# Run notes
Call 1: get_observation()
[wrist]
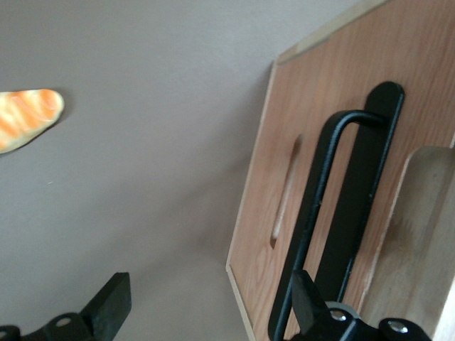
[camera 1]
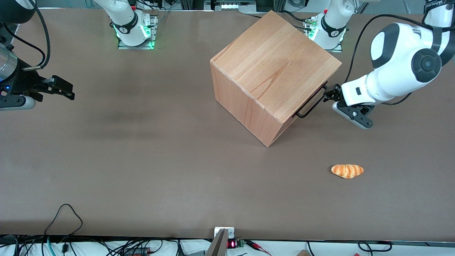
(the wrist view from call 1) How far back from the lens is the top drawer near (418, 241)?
approx. 5.3 in
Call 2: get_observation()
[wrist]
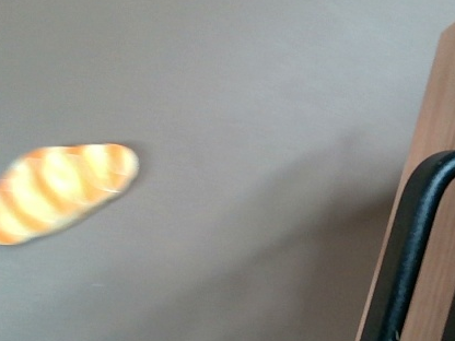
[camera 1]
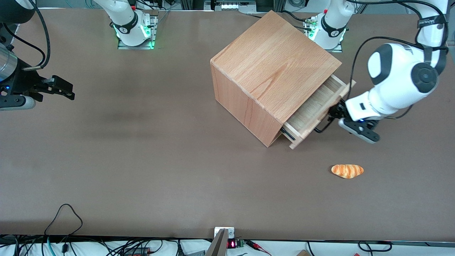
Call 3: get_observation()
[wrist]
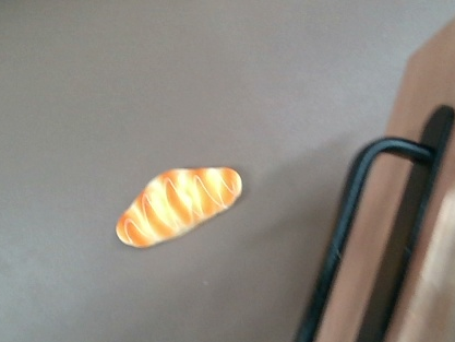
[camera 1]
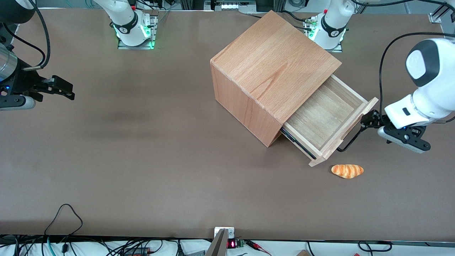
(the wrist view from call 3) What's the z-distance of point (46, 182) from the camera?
approx. 18.0 in
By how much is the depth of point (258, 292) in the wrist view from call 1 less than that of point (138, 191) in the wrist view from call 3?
5.9 in
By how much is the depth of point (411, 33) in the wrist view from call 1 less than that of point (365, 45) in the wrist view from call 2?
8.6 in
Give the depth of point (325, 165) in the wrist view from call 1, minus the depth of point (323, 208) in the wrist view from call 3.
-11.2 in
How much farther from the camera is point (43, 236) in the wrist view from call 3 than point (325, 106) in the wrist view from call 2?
3.2 in
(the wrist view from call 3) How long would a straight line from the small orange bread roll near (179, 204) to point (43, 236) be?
approx. 6.1 in
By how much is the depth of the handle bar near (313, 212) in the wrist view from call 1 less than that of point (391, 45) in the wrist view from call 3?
11.2 in
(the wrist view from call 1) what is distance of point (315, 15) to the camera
approx. 15.6 in
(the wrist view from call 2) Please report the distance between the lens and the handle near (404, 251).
approx. 4.4 in
